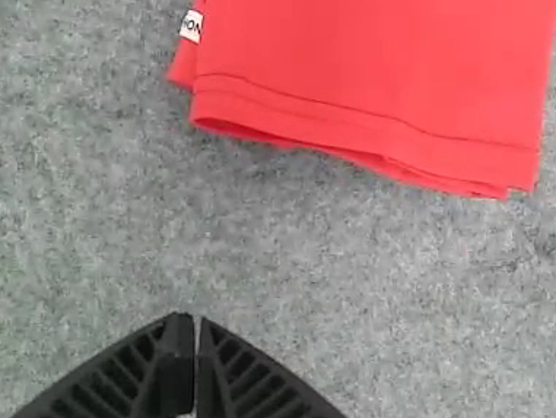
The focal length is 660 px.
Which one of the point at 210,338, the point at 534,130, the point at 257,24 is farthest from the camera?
the point at 534,130

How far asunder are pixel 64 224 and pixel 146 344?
14.7 centimetres

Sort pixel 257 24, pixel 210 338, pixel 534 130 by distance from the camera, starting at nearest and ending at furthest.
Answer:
pixel 210 338
pixel 257 24
pixel 534 130

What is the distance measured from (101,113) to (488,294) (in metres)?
0.18

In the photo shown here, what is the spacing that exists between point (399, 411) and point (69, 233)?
0.16 metres

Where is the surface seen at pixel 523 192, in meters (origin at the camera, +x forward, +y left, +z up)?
(0.304, -0.110, 0.007)

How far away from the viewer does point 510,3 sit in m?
0.28

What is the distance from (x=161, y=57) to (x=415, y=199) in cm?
12.4

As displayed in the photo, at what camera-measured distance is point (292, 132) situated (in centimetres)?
24.2

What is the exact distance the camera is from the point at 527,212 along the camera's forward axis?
30.4cm

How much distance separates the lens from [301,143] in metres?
0.25

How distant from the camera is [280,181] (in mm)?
277

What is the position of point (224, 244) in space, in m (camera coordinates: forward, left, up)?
(0.271, 0.022, -0.015)

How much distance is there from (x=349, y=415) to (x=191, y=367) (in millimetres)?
174

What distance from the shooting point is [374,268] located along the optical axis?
0.29 m

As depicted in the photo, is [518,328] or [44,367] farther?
[518,328]

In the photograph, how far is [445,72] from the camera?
27.1 cm

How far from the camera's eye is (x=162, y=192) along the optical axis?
10.44 inches

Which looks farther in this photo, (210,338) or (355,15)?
(355,15)

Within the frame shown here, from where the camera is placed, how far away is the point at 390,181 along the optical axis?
0.948 feet

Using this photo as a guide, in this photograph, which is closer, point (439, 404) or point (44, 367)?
point (44, 367)

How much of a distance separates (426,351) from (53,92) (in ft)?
0.62

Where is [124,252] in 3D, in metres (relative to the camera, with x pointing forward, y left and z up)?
(0.260, 0.062, -0.017)
